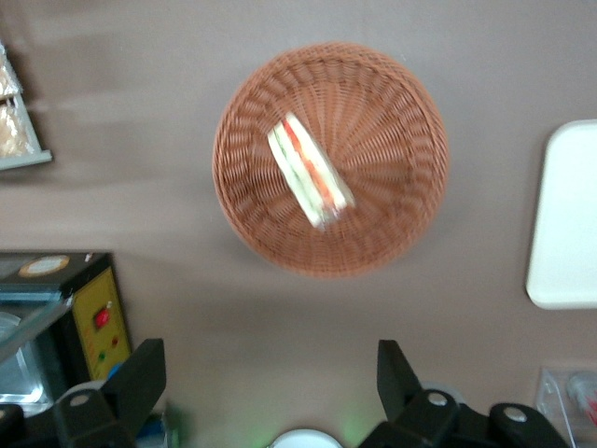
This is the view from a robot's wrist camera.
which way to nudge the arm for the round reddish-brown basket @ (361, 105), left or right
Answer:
right
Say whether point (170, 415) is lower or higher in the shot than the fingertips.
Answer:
lower
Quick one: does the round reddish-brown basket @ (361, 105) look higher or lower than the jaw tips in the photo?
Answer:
higher
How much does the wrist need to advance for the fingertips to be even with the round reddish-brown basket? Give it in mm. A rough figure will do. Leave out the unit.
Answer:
330
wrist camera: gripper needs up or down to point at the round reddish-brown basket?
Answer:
up
